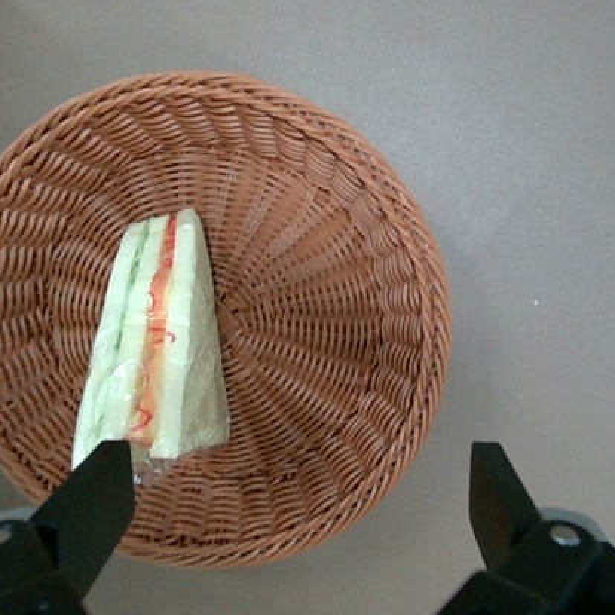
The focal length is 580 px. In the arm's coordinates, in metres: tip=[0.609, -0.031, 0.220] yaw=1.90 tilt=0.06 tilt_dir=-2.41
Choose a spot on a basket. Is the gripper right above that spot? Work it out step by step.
Basket: at (360, 346)
Going straight down, the gripper lands at: (334, 312)
Error right in the picture: about 0.016 m
Error up in the picture: about -0.024 m
Picture right, in the arm's axes = (cos(yaw), sin(yaw)) = (cos(1.90), sin(1.90)) = (-0.323, 0.946)
Picture up, in the arm's axes = (-sin(yaw), cos(yaw)) = (-0.946, -0.323)
Move = error right * picture right + error up * picture up = 0.016 * (-0.323, 0.946) + (-0.024) * (-0.946, -0.323) = (0.018, 0.023) m
New position = tip + move = (0.609, -0.031) + (0.018, 0.023) = (0.627, -0.008) m
Length of the move = sqrt(0.018^2 + 0.023^2) = 0.029 m
Lined up (within 0.02 m)? 0.029 >= 0.02, so no
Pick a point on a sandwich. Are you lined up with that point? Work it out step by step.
Sandwich: at (153, 346)
Going straight down, the gripper lands at: (334, 312)
Error right in the picture: about -0.087 m
Error up in the picture: about -0.002 m
Picture right, in the arm's axes = (cos(yaw), sin(yaw)) = (cos(1.90), sin(1.90)) = (-0.323, 0.946)
Picture up, in the arm's axes = (-sin(yaw), cos(yaw)) = (-0.946, -0.323)
Move = error right * picture right + error up * picture up = -0.087 * (-0.323, 0.946) + (-0.002) * (-0.946, -0.323) = (0.030, -0.082) m
New position = tip + move = (0.609, -0.031) + (0.030, -0.082) = (0.639, -0.113) m
Length of the move = sqrt(0.030^2 + (-0.082)^2) = 0.087 m
Lined up (within 0.02 m)? 0.087 >= 0.02, so no
